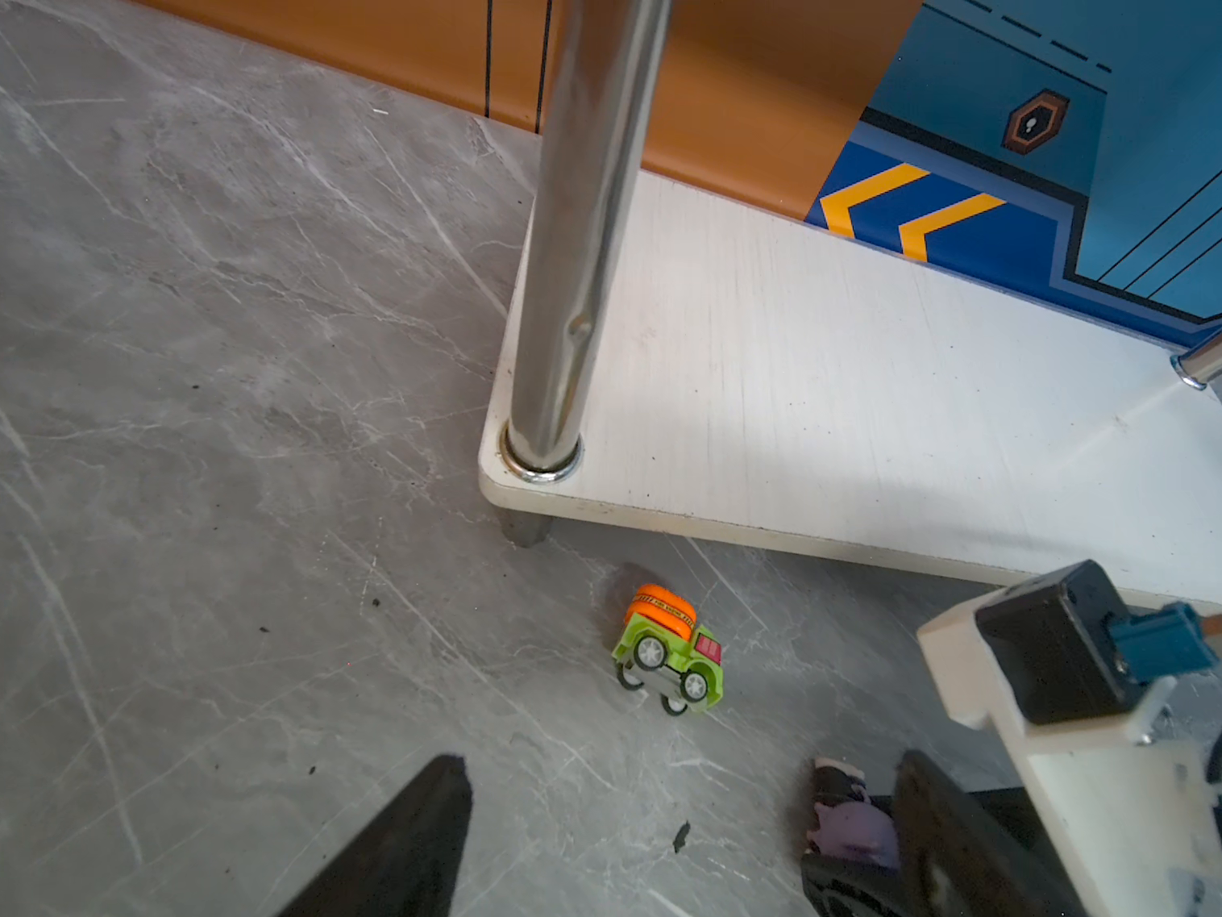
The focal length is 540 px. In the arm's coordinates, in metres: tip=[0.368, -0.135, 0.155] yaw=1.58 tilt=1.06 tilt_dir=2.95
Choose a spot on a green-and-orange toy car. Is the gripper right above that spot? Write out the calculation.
Green-and-orange toy car: at (671, 647)
Spot straight below the gripper: (552, 817)
Gap right in the picture: about 0.039 m
Gap up in the picture: about 0.057 m
Picture right, in the arm's axes = (cos(yaw), sin(yaw)) = (cos(1.58), sin(1.58)) = (-0.009, 1.000)
Picture up, in the arm's axes = (-sin(yaw), cos(yaw)) = (-1.000, -0.009)
Move = gap right * picture right + gap up * picture up = 0.039 * (-0.009, 1.000) + 0.057 * (-1.000, -0.009) = (-0.057, 0.038) m
Goal = tip + move = (0.368, -0.135) + (-0.057, 0.038) = (0.311, -0.097) m
Length of the move = sqrt((-0.057)^2 + 0.038^2) = 0.069 m
Lined up (within 0.02 m)? 0.069 >= 0.02, so no
